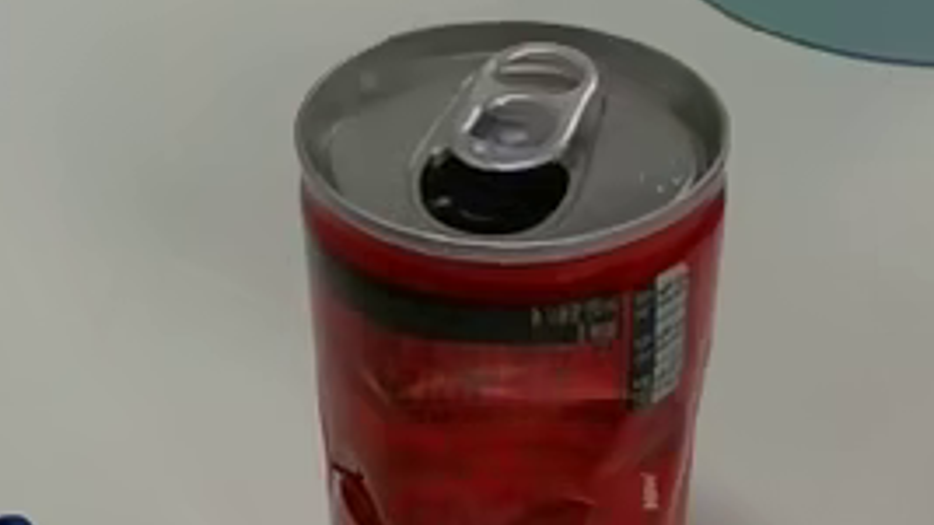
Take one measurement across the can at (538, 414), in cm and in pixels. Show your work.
Physical span ≈ 4.7 cm
Edges: (320, 414), (694, 414)
Span in pixels = 694 - 320 = 374 px
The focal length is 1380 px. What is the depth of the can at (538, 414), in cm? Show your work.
Distance = focal length × physical span / span in pixels = 1380 × 4.7 / 374 = 17.3 cm
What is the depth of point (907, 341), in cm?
29.5
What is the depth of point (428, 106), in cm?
17.4
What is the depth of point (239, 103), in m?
0.372
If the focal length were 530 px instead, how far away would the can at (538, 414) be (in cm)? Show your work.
Distance = focal length × physical span / span in pixels = 530 × 4.7 / 374 = 6.7 cm
